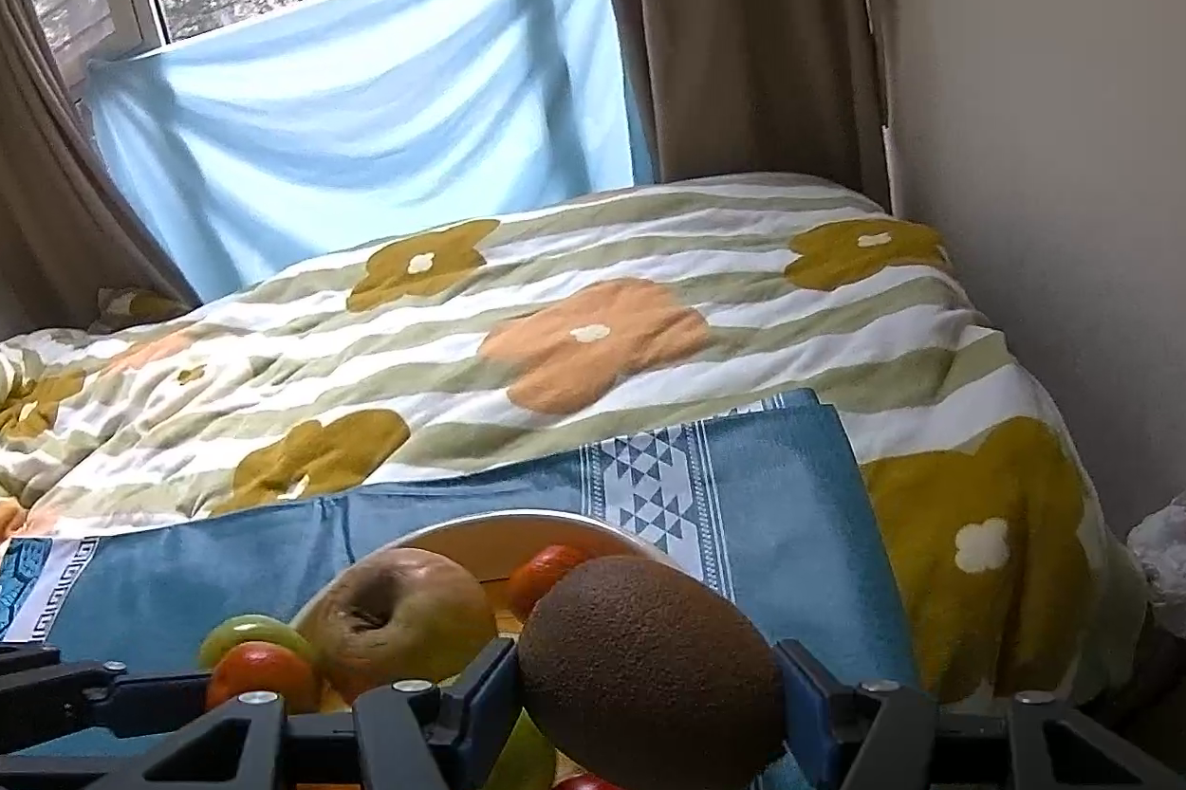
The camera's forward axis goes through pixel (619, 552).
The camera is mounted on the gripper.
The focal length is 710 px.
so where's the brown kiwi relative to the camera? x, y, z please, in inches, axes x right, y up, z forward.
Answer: 0.1, -1.3, 4.8
